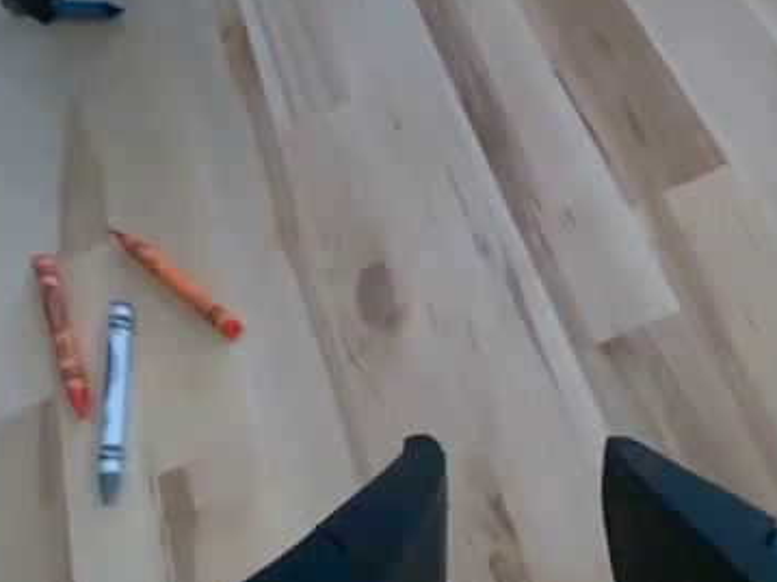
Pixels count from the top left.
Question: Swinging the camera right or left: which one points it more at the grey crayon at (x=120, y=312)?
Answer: Left

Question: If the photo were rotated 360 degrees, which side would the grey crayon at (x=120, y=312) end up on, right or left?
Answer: Left

